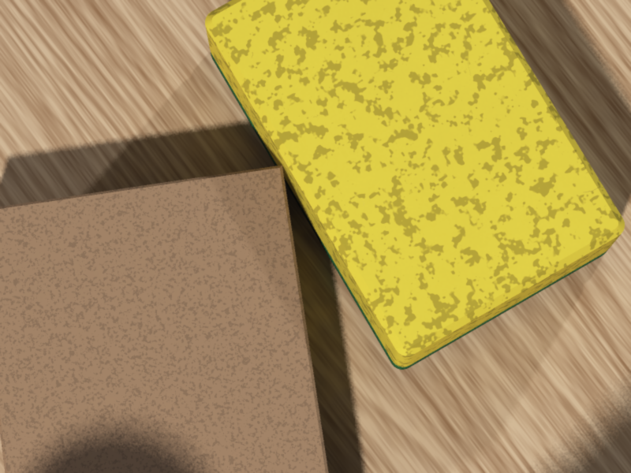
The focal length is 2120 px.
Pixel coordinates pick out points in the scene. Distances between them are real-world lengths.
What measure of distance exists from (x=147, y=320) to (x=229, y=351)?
0.95 inches

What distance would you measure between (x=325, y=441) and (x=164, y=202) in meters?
0.082

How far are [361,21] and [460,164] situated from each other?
48 mm

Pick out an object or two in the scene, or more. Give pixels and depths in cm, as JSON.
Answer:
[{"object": "sponge", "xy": [416, 157], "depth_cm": 57.9}]

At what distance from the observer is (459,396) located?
605 mm

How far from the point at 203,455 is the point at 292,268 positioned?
2.24 inches

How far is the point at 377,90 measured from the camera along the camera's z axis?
58.2 cm

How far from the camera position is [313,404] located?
580mm

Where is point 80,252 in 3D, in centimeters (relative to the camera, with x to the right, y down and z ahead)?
(-6.5, 0.4, 58.7)

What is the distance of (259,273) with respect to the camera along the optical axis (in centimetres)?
58.6

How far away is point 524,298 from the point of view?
0.599m

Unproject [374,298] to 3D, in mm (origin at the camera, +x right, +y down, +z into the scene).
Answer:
(16, 17, 573)

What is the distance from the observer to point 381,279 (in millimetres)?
573

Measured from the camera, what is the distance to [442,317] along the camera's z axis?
0.572m

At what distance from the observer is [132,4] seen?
625mm
